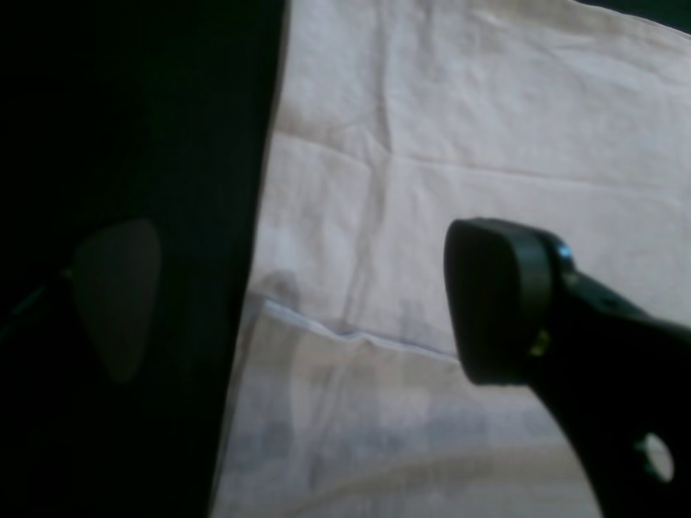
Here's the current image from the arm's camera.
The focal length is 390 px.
The z-distance from the camera to the T-shirt at (491, 144) is 24.0 cm.
The z-distance from the camera to the surface at (366, 444) is 22.8 cm.
Looking through the camera, the surface at (473, 142) is about 23.8 cm away.
In this image, the depth of the surface at (250, 151) is roughly 21.1 cm.
